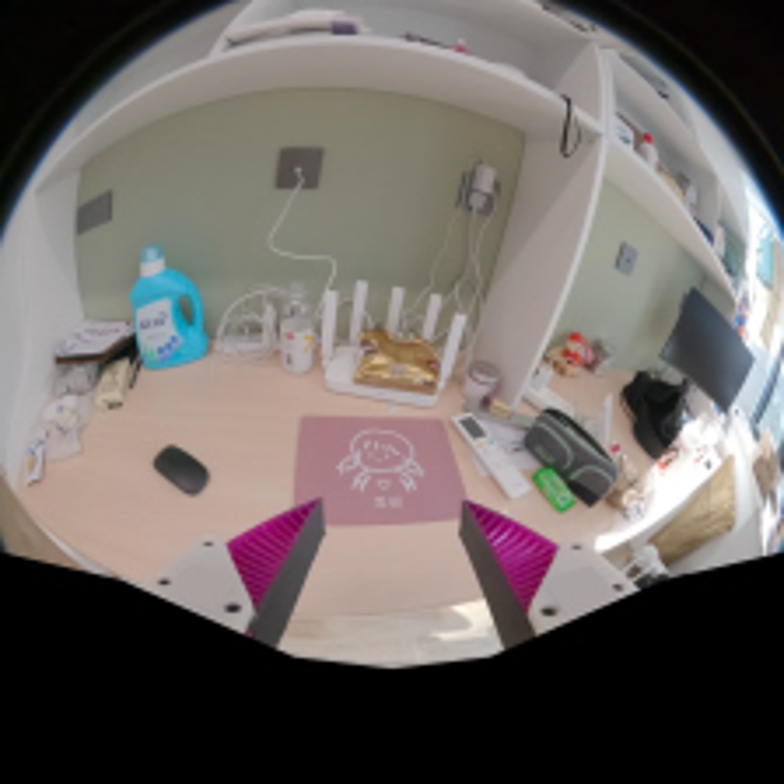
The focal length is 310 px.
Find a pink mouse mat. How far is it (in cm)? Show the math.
Position in the image: (376, 463)
Endpoints: (295, 470), (456, 470)
Span in pixels = 456 - 295 = 161 px
Real span: about 25.7 cm
Distance from the camera = focal length * real span / span in pixels = 310 * 25.7 / 161 = 49.5 cm
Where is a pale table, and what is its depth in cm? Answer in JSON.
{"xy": [239, 470], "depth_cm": 41.6}
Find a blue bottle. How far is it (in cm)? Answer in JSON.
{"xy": [162, 309], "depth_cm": 47.7}
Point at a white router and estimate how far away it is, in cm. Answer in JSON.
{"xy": [386, 393], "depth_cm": 58.0}
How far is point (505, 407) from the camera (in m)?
0.579
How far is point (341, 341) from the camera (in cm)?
72.3
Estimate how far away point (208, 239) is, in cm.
51.4
